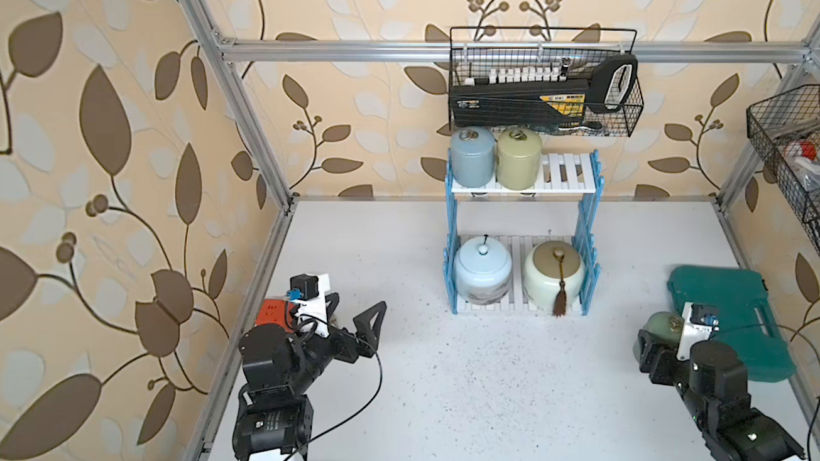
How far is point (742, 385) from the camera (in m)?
0.597
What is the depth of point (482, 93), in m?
0.827
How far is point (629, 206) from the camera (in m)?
1.235
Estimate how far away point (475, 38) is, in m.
0.930
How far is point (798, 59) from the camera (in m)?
0.936
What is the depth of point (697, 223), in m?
1.188
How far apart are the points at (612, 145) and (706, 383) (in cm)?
68.0
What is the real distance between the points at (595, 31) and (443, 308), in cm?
65.1
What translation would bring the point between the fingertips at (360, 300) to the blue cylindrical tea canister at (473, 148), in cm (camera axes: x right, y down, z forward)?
18.5, -26.1, 4.8
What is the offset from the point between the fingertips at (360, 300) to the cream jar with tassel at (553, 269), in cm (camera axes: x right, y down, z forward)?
34.6, -4.3, 17.3
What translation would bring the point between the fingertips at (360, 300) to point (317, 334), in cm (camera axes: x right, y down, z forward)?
-3.8, 3.7, -9.7
